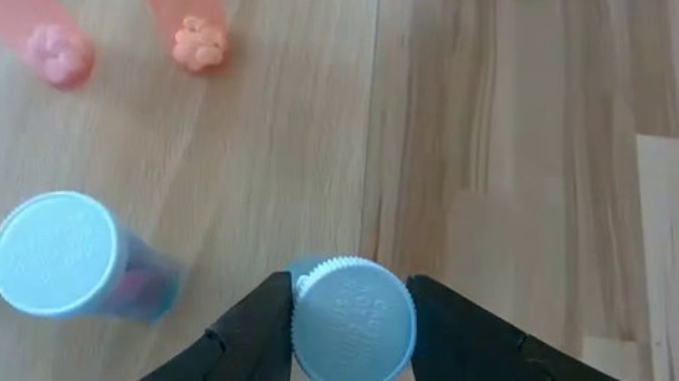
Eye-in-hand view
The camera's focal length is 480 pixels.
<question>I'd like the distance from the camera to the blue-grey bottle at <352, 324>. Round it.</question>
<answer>9 cm</answer>
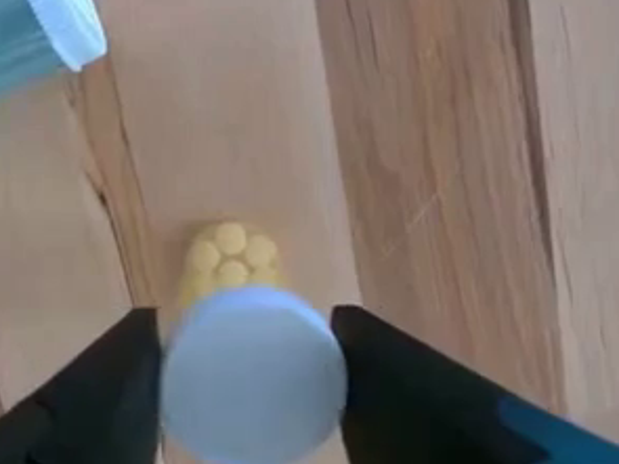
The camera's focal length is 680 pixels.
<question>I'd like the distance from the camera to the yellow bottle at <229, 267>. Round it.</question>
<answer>15 cm</answer>
